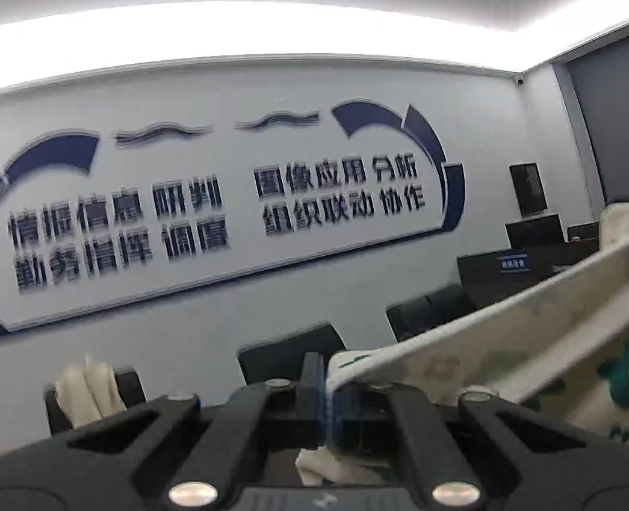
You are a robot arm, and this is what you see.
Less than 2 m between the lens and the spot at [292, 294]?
No.

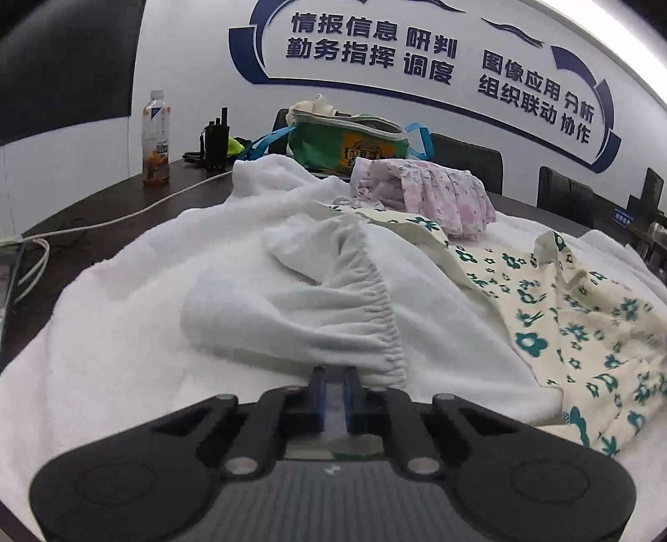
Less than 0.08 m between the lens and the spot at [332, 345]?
No.

